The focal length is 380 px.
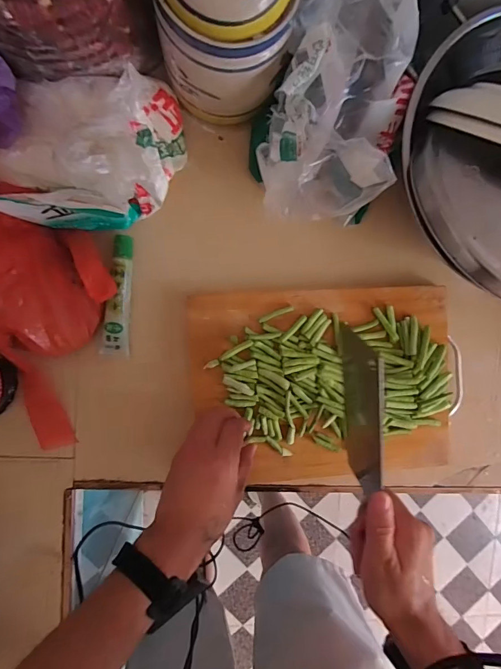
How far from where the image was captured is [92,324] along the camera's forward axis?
1.489 ft

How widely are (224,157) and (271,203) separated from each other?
0.094 meters

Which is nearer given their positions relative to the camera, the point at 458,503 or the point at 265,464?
the point at 265,464

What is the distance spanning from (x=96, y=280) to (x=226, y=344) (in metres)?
0.162

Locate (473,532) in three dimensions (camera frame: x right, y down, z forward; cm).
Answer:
(78.5, 69.9, 130.0)

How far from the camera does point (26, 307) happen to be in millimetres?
411

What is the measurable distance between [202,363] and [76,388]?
0.500 feet

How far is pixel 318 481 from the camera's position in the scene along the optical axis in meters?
0.489

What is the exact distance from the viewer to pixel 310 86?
1.336 ft

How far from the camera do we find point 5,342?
16.39 inches

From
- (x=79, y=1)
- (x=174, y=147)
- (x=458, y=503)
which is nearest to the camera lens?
(x=79, y=1)

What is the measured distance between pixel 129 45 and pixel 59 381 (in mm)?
364

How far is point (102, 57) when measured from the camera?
0.390 metres

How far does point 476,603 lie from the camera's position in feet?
4.291

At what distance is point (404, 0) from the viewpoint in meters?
0.375

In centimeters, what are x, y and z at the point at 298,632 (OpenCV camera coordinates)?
(7.3, 45.9, 56.5)

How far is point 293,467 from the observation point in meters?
0.481

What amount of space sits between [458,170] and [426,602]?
408mm

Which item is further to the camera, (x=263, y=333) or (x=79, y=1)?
(x=263, y=333)

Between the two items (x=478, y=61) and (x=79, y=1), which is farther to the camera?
(x=478, y=61)

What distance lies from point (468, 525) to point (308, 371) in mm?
1255

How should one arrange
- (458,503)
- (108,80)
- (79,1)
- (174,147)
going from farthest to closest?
(458,503), (174,147), (108,80), (79,1)

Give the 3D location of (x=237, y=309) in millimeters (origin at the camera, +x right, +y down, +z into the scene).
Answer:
(-16, -29, 470)
